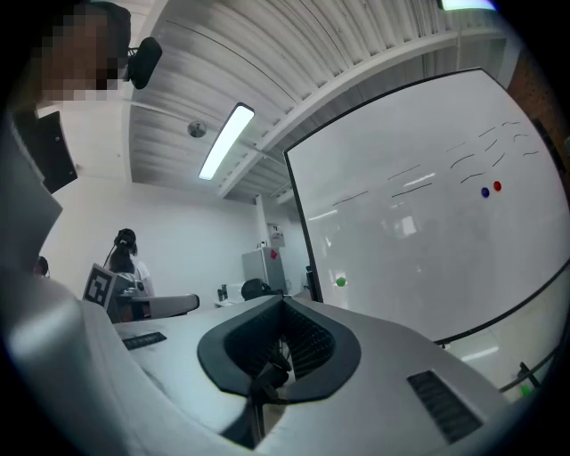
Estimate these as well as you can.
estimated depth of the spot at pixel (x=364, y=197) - 411 mm
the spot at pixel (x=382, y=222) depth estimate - 370 mm
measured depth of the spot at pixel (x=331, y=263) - 456 mm
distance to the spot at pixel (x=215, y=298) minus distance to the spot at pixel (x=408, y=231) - 1761 mm
